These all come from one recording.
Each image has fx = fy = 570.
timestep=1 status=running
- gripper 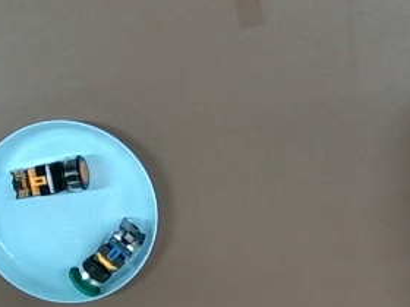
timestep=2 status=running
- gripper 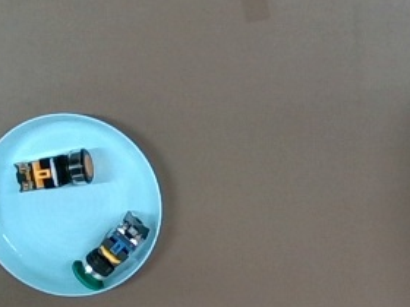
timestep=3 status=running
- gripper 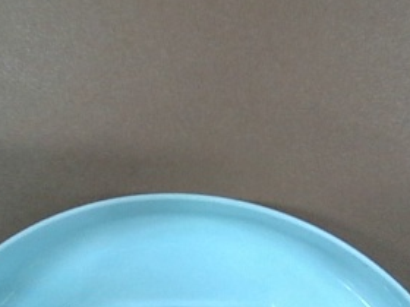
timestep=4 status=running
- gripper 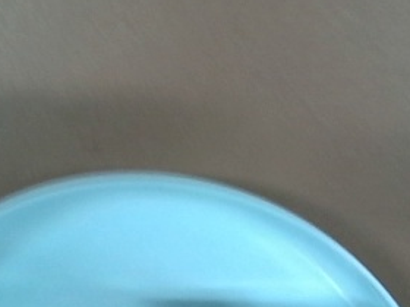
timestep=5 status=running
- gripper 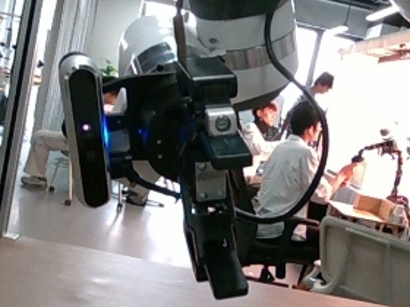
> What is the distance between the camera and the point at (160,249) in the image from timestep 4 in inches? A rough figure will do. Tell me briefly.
Its depth is about 7 inches.
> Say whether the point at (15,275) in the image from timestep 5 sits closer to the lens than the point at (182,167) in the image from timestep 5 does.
no
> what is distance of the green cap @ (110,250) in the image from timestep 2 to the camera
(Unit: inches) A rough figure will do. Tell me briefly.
21 inches.
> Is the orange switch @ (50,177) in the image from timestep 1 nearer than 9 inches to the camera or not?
no
